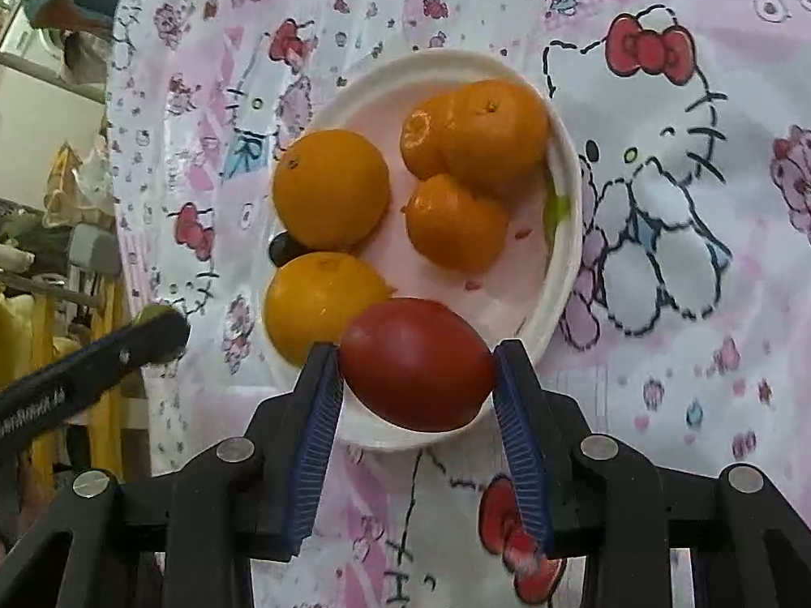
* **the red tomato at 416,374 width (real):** 3.9 centimeters
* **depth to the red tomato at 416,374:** 11.3 centimeters
